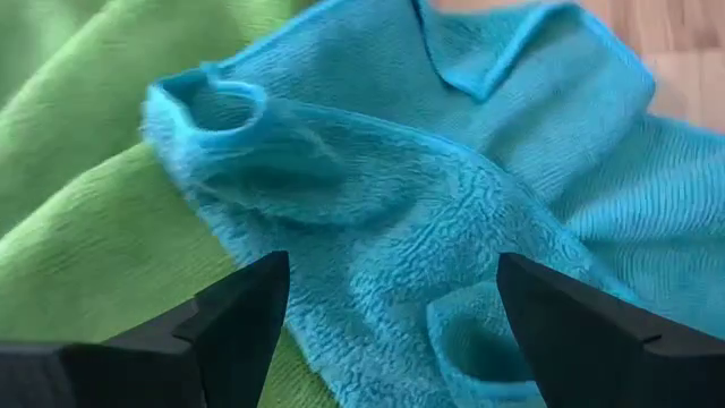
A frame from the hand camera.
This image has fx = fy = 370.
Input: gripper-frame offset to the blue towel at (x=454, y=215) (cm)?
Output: Right 2.2 cm, then up 0.8 cm, then forward 2.4 cm
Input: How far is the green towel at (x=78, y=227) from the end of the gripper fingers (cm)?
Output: 9.6 cm
